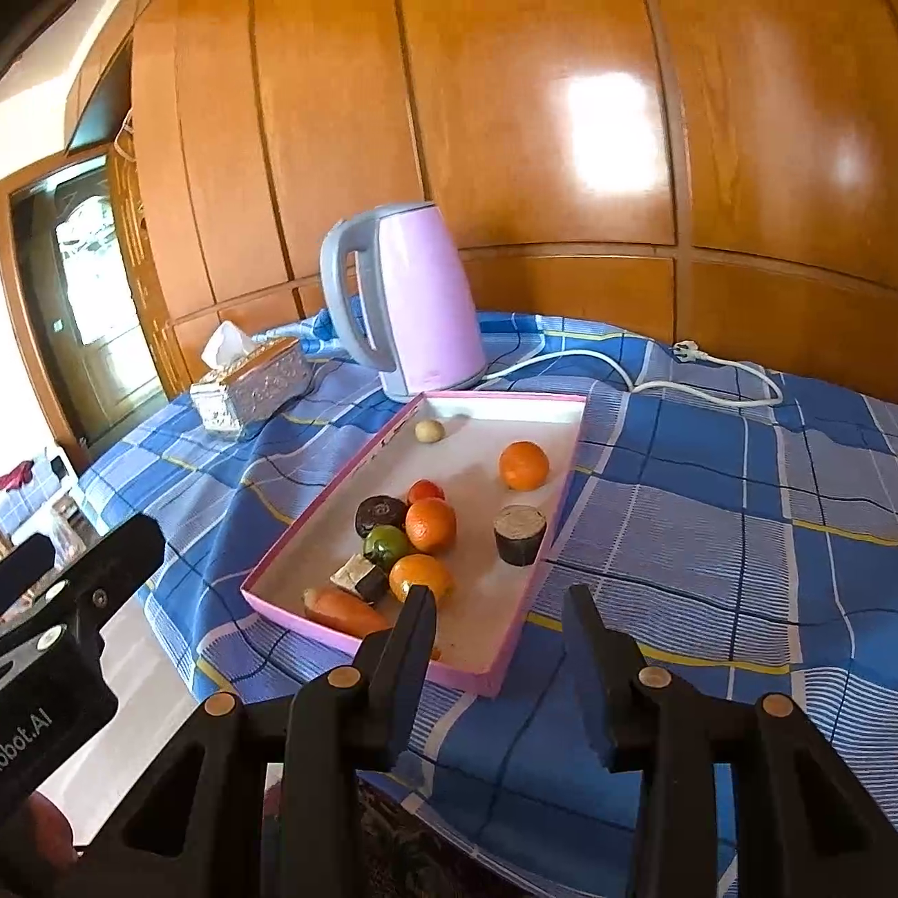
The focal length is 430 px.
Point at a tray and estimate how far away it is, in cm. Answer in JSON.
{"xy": [481, 619], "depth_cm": 25.0}
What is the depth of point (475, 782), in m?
0.170
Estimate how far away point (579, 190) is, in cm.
48.0
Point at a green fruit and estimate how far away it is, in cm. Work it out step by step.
Position in the image: (386, 543)
Endpoints: (368, 559), (403, 531)
Apparent span = √((403 - 368)² + (559 - 531)²) = 45 px
Actual span ≈ 3.0 cm
Depth = focal length × actual span / apparent span = 430 × 3.0 / 45 = 28.7 cm
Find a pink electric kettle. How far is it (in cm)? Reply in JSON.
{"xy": [416, 300], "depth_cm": 44.5}
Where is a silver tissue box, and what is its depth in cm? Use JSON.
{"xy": [236, 397], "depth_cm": 50.0}
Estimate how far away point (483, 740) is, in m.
0.185
